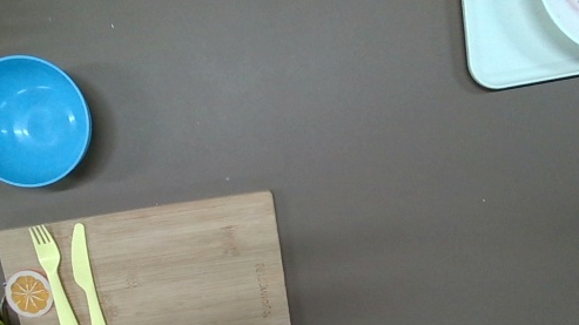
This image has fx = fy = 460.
### Hey, how wide's the orange at (28,289) (cm)? Leave out the unit.
5.5

### Range to the orange at (28,289) (cm)? Leave out the unit.
53.8

### Let me know the depth of the pale yellow plastic knife at (80,257). Answer in cm. Leave out the unit.
53.4

